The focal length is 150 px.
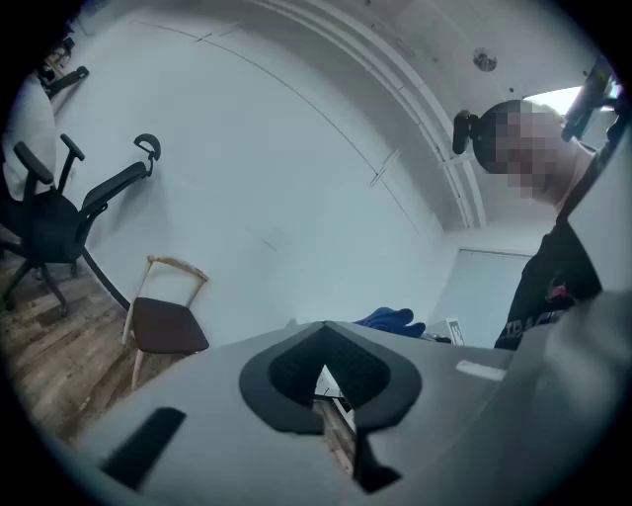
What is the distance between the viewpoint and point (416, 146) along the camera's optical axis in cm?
152.0

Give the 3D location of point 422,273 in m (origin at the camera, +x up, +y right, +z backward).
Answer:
(-0.274, 1.345, -1.697)

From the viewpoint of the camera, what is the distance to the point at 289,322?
1.080 metres

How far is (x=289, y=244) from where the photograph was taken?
1032 millimetres

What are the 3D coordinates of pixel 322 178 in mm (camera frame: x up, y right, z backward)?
(569, 33, -1081)

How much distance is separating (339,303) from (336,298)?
60mm

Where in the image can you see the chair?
(163, 319)

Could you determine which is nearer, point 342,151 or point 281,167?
point 281,167

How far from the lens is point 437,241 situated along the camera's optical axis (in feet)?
5.946

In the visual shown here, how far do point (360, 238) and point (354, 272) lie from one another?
0.297m

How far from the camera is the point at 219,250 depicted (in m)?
0.859

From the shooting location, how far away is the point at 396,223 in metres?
1.425

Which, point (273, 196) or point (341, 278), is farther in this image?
point (341, 278)

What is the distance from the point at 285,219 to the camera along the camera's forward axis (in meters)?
1.006

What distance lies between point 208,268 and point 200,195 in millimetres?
476

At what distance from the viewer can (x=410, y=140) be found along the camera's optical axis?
4.815ft

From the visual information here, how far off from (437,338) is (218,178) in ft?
3.972

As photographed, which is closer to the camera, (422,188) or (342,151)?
(342,151)
